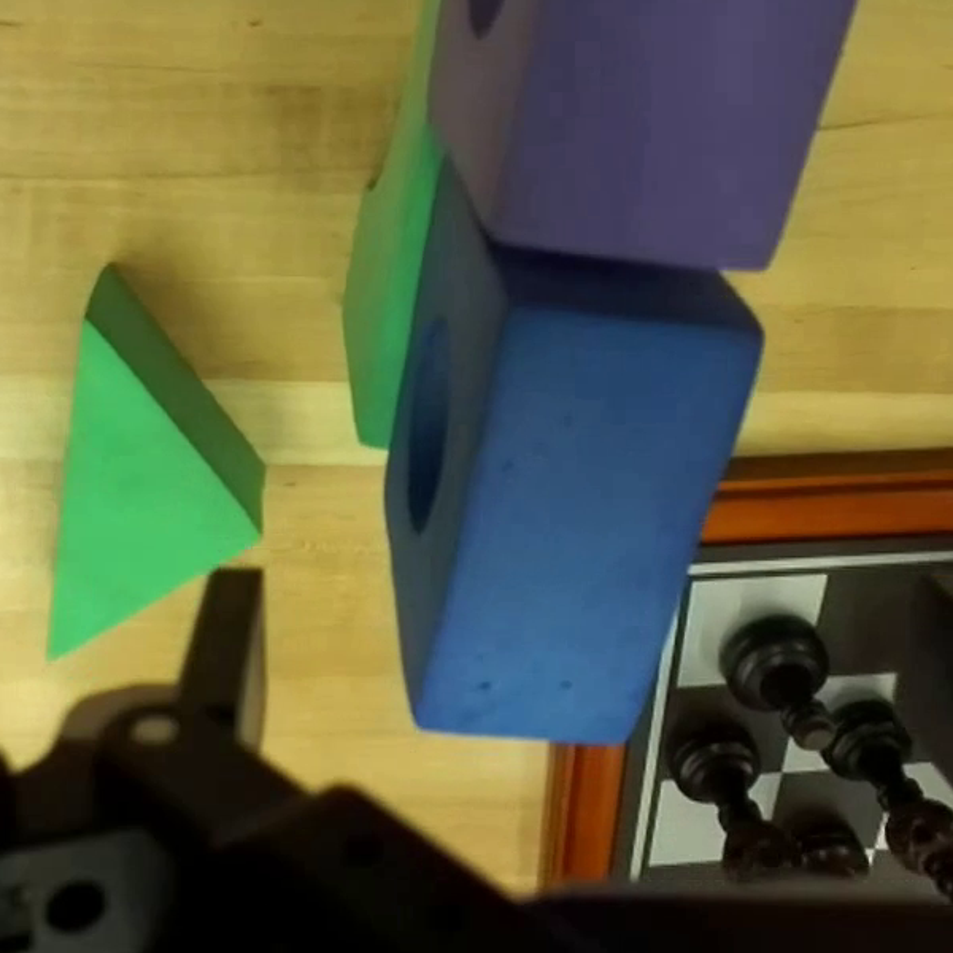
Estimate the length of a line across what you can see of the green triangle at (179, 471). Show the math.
Real span ≈ 5.5 cm
Edges: (63, 461), (264, 479)
Span in pixels = √((264 - 63)² + (479 - 461)²) = 202 px
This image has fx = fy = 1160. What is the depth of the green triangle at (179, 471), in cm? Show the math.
Distance = focal length × real span / span in pixels = 1160 × 5.5 / 202 = 31.6 cm
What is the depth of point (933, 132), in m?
0.295
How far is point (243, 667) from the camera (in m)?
0.128
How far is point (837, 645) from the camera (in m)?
0.353
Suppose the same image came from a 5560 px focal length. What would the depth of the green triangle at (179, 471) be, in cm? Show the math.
Distance = focal length × real span / span in pixels = 5560 × 5.5 / 202 = 151.4 cm
